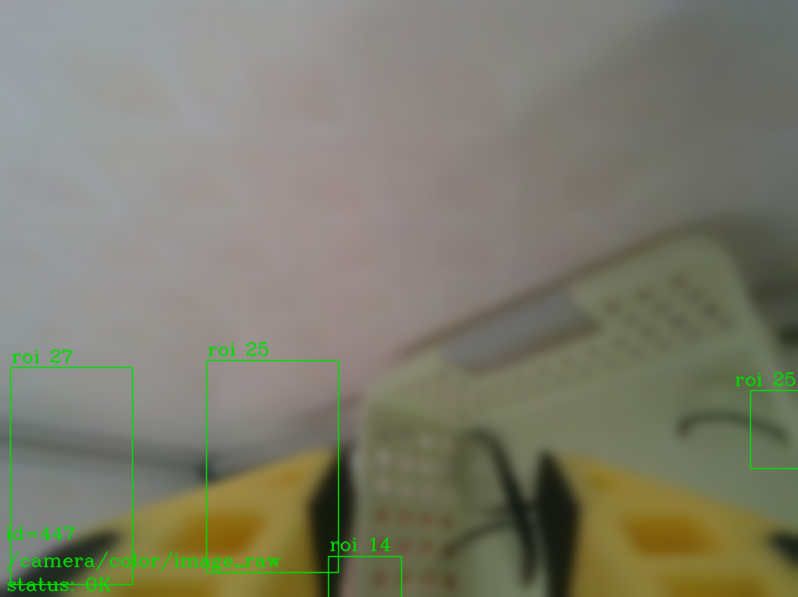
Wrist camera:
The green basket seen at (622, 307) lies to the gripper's right.
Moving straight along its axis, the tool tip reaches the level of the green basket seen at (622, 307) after 13.4 cm.
